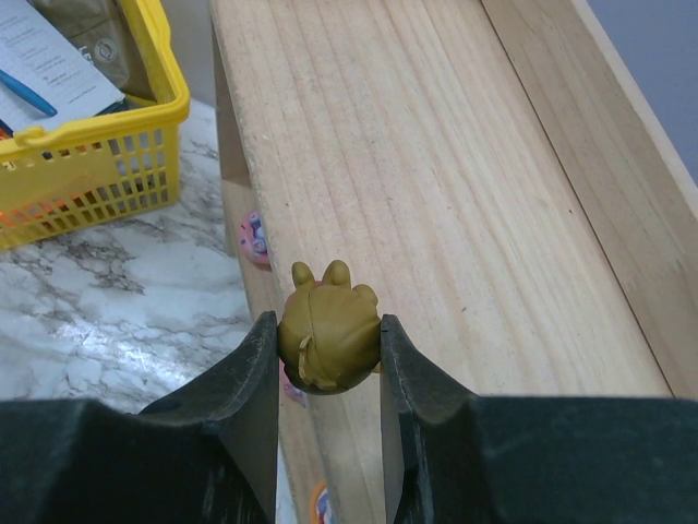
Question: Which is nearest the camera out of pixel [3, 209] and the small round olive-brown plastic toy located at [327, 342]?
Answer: The small round olive-brown plastic toy located at [327, 342].

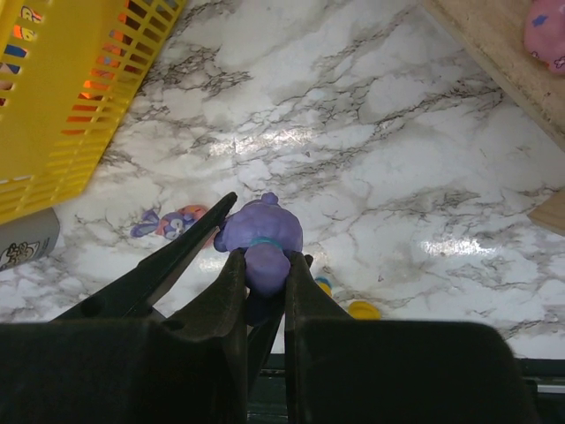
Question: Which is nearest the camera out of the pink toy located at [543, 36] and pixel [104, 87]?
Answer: The pink toy located at [543, 36].

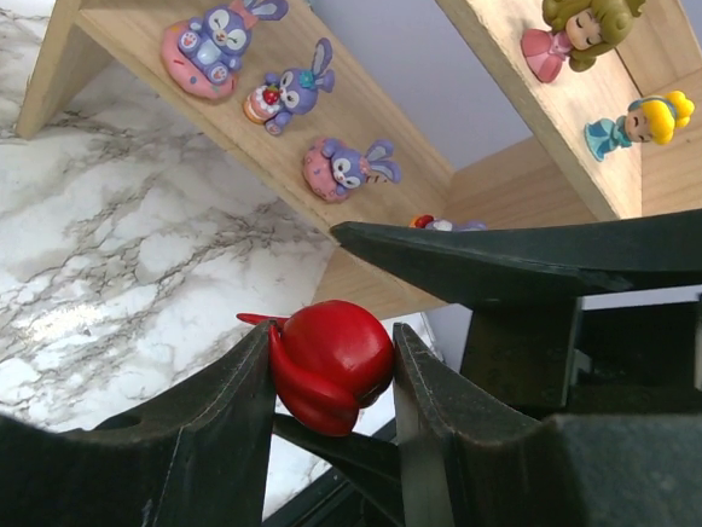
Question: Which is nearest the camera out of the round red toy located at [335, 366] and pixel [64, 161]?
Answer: The round red toy located at [335, 366].

